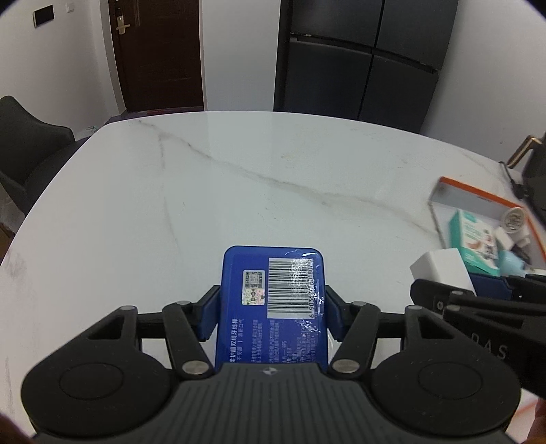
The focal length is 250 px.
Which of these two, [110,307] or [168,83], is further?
[168,83]

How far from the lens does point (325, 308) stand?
0.407 ft

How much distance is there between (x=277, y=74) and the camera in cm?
104.6

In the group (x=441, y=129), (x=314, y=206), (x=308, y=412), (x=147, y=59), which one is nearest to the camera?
(x=308, y=412)

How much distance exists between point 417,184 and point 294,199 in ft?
0.732

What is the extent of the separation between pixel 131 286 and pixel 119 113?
7.915ft

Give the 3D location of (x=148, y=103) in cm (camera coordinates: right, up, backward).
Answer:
(-114.8, 120.9, -192.4)

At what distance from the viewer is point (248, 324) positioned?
119 millimetres

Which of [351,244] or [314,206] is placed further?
[314,206]

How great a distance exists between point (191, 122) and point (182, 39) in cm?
174.8

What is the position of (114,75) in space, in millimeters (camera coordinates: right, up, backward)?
(-1397, 1404, -1591)

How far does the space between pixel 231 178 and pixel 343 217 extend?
0.530 ft

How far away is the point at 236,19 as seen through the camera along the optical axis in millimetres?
804

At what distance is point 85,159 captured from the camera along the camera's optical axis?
38.1 centimetres

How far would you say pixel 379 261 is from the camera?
273 millimetres

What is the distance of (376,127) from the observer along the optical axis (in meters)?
0.488

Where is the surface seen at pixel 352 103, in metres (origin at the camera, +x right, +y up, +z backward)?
(0.406, 0.675, -1.145)

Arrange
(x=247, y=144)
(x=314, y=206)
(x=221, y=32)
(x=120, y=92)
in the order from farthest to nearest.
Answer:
(x=120, y=92) → (x=221, y=32) → (x=247, y=144) → (x=314, y=206)

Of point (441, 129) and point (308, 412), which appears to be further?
point (441, 129)

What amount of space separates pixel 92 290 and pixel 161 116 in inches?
15.86

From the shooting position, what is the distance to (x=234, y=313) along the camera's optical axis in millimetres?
121

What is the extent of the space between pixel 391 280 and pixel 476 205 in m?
0.243

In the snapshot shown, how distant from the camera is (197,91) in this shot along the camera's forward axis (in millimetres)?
1858
